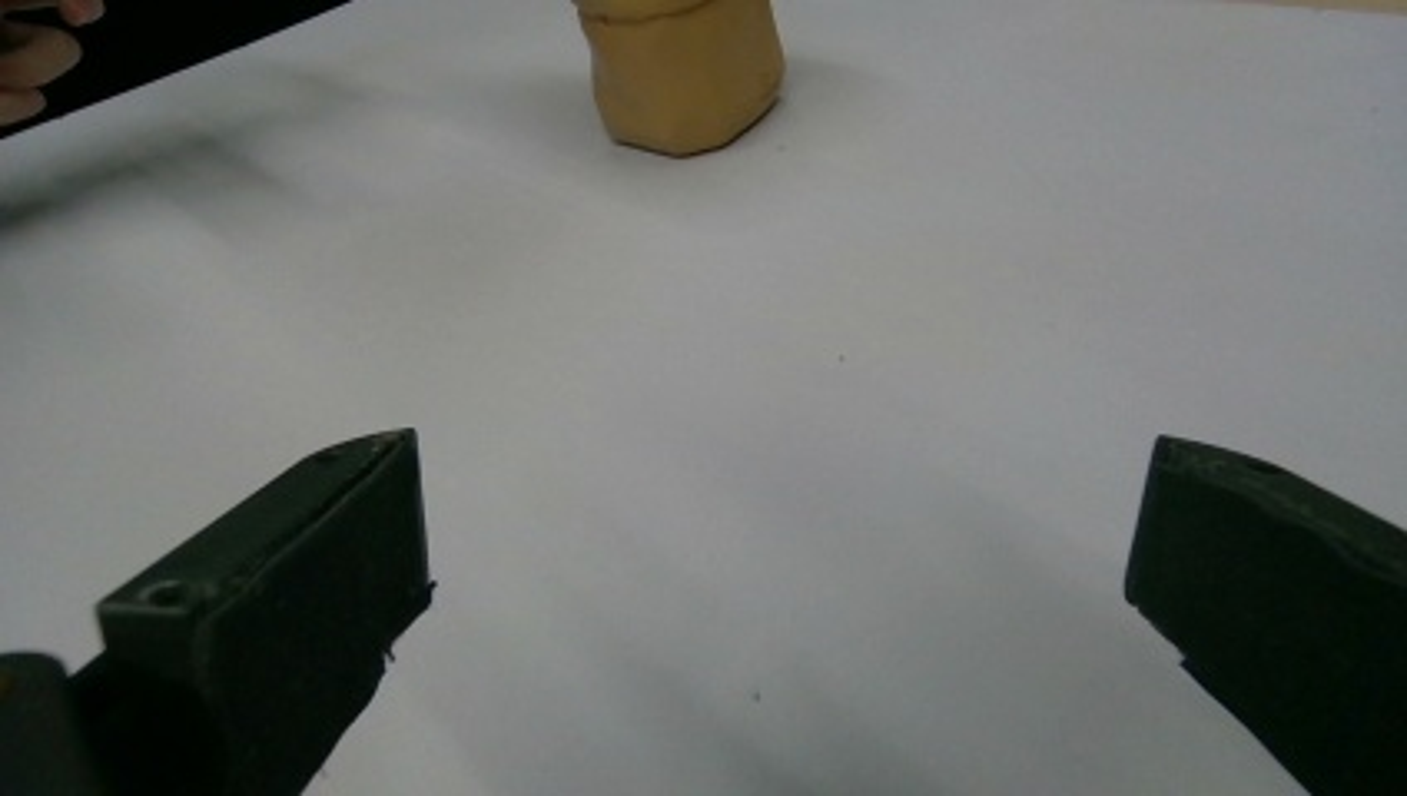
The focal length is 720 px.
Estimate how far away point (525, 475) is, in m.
0.198
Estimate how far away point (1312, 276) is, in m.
0.201
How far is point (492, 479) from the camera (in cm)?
20.0
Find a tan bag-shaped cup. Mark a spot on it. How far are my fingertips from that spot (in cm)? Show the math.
Where the fingertips would meet: at (759, 439), depth ≈ 11.2 cm
Tan bag-shaped cup: at (685, 54), depth ≈ 27.1 cm
Ahead = object depth - fingertip depth = 27.1 - 11.2 = 15.9 cm
Right of the fingertips ≈ -1.5 cm
Down from the fingertips ≈ -13.6 cm
Straight-line distance = √(ahead² + right² + down²) = √(15.9² + (-1.5)² + (-13.6)²) = 21.0 cm
